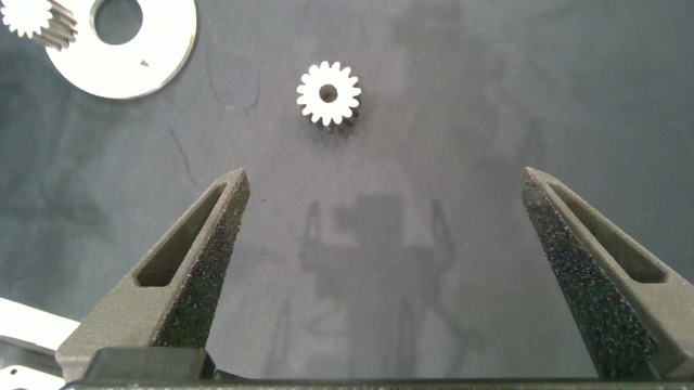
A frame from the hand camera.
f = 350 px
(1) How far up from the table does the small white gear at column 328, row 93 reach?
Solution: About 3.2 cm
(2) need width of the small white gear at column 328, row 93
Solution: About 4.7 cm
